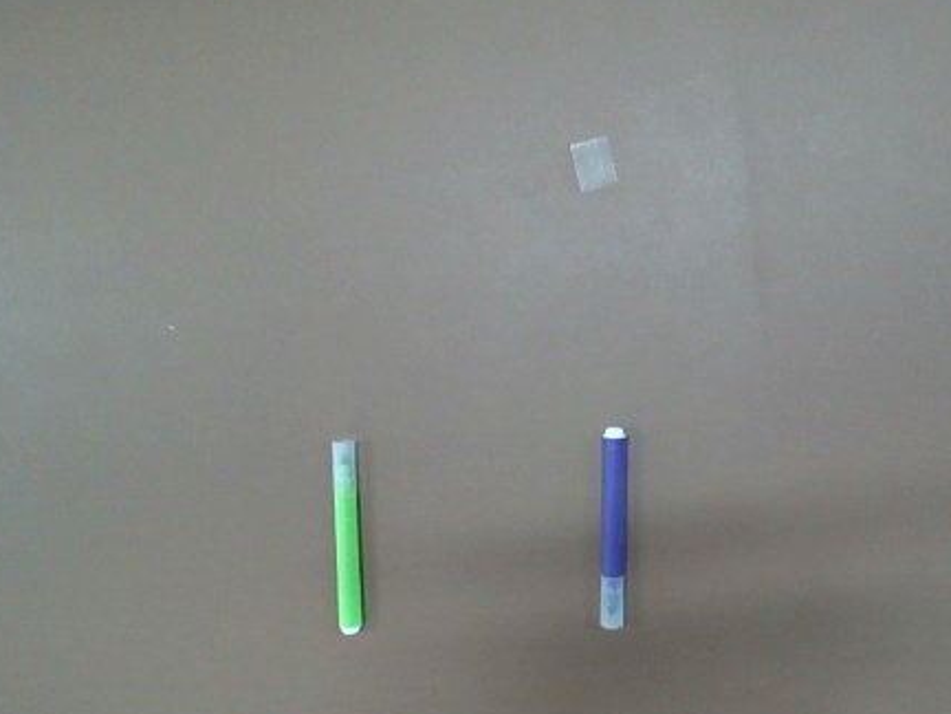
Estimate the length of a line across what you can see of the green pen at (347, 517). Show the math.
Real size ≈ 13.1 cm
Edges: (344, 439), (352, 633)
Size in the image = √((352 - 344)² + (633 - 439)²) = 194 px
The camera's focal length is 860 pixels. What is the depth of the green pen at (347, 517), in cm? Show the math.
Distance from the camera = focal length · real size / size in the image = 860 · 13.1 / 194 = 58.1 cm
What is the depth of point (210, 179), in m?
0.548
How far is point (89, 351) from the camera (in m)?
0.575
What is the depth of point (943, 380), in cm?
52.1
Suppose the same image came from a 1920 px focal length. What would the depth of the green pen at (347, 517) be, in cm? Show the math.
Distance from the camera = focal length · real size / size in the image = 1920 · 13.1 / 194 = 129.6 cm
